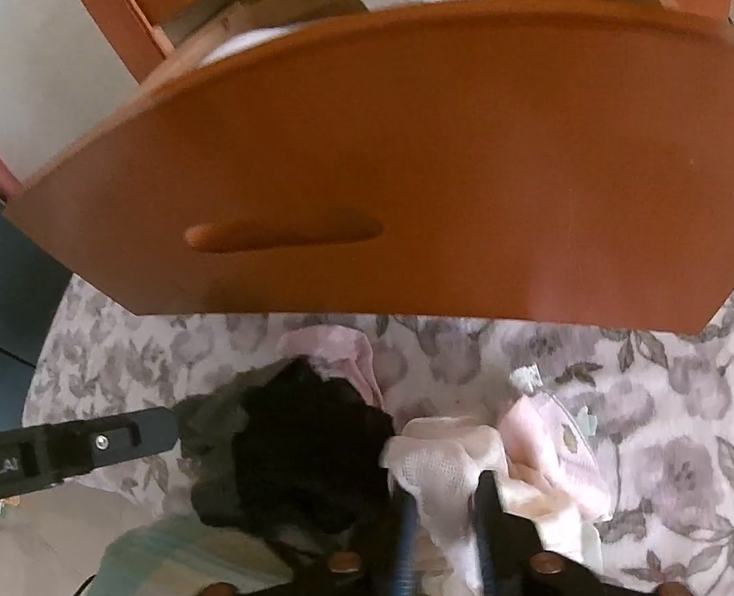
From where this photo was taken, how far away is pixel (262,46)? [centimetres] Leave out the unit.
=> 10.2
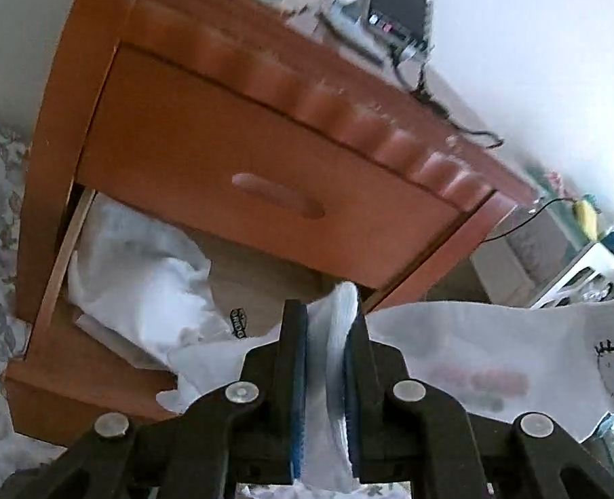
From where this photo was taken, how far away is pixel (232,453)? [centimetres] Leave out the unit.
=> 6.9
